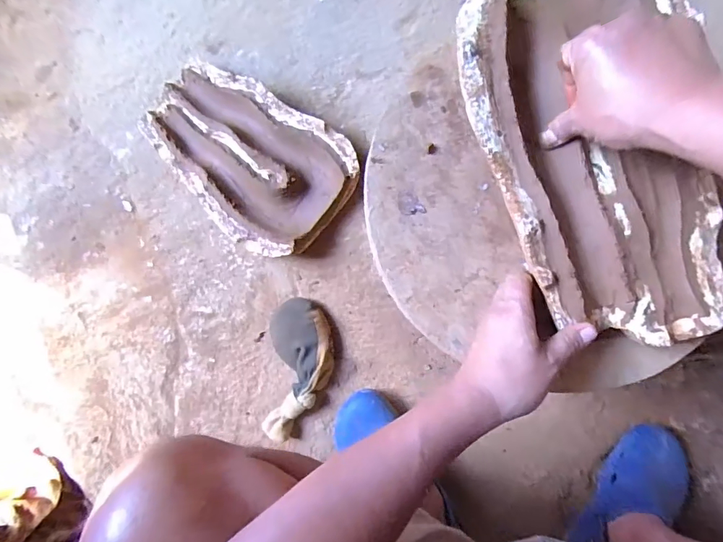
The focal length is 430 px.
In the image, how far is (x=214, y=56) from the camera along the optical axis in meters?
0.753

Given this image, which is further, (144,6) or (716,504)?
(144,6)

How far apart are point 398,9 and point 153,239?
0.586m

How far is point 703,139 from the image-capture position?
273 millimetres

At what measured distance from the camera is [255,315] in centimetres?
71.6

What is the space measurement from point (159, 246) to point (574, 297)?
2.102ft

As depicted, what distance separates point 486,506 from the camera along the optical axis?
673mm

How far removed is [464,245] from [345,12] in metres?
0.540

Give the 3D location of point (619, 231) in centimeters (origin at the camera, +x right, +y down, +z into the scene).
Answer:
(22.9, -3.5, 38.1)

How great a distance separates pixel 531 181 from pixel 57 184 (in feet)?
2.478

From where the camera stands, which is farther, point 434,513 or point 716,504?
point 716,504

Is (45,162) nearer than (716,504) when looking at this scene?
No

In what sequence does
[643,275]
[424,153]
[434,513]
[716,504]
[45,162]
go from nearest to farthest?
1. [643,275]
2. [424,153]
3. [434,513]
4. [716,504]
5. [45,162]

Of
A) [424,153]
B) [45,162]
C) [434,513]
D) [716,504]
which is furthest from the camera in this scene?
[45,162]

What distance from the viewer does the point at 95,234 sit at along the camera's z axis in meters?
0.723

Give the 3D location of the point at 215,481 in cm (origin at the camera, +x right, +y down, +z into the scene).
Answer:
(-10.5, 15.2, 30.9)

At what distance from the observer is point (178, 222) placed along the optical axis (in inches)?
28.82

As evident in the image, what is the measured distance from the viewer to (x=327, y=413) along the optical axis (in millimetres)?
700

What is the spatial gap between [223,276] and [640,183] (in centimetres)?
59.8

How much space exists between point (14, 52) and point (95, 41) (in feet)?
0.463

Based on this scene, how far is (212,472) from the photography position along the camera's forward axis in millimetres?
313

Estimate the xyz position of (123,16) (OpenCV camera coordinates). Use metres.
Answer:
(-0.416, -0.444, 0.750)

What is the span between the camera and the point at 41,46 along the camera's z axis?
74.1 centimetres
